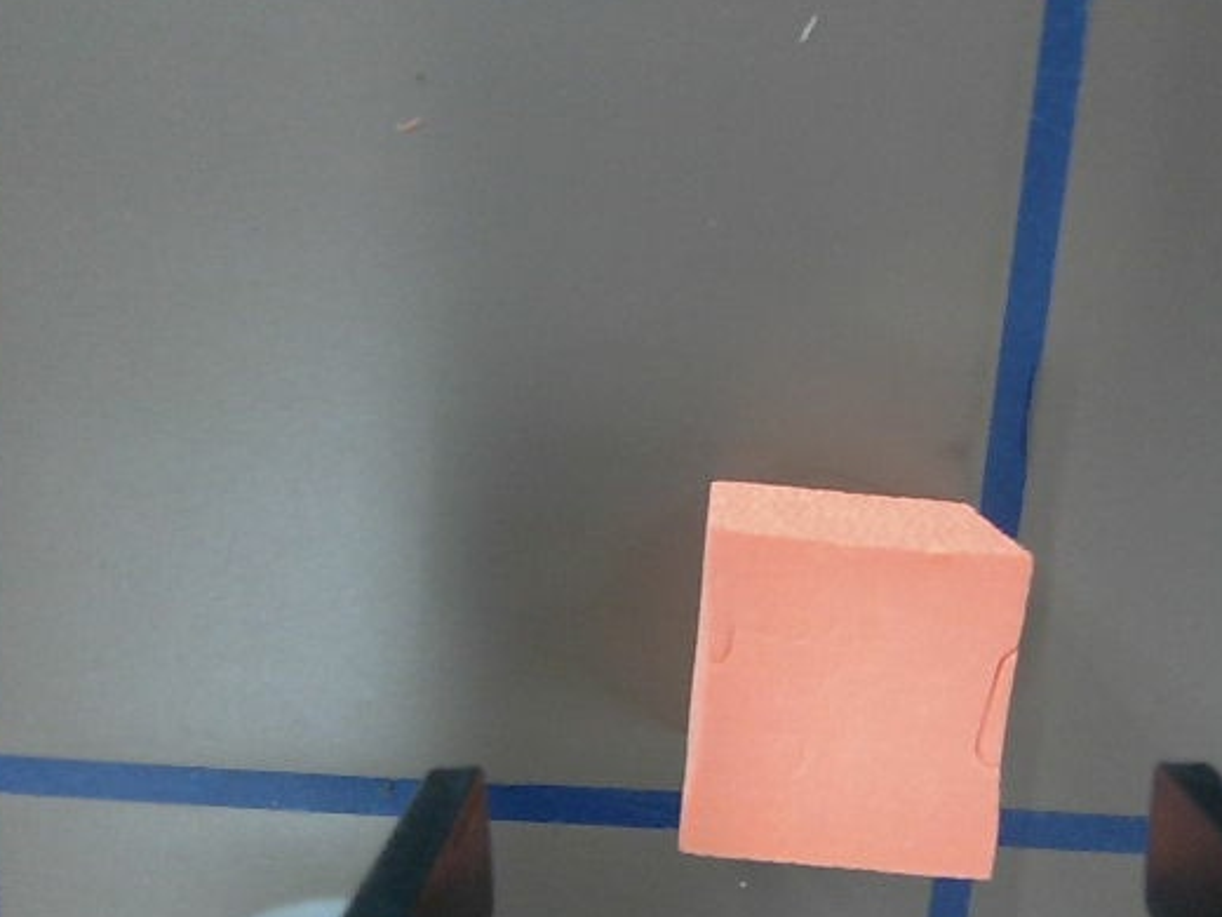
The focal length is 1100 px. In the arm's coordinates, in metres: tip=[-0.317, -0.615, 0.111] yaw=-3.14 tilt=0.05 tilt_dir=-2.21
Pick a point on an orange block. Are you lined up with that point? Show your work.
Orange block: pixel (856, 680)
Spot straight below the gripper: (797, 702)
Error right in the image ≈ 0.011 m
Error up in the image ≈ 0.004 m
Image right, in the arm's axes = (cos(yaw), sin(yaw)) = (cos(-3.14), sin(-3.14)) = (-1.000, -0.002)
Image up, in the arm's axes = (-sin(yaw), cos(yaw)) = (0.002, -1.000)
Move = error right * image right + error up * image up = 0.011 * (-1.000, -0.002) + 0.004 * (0.002, -1.000) = (-0.011, -0.004) m
Target = tip + move = (-0.317, -0.615) + (-0.011, -0.004) = (-0.328, -0.619) m
Length of the move = sqrt((-0.011)^2 + (-0.004)^2) = 0.012 m
Lined up (within 0.02 m)? 0.012 < 0.02, so yes
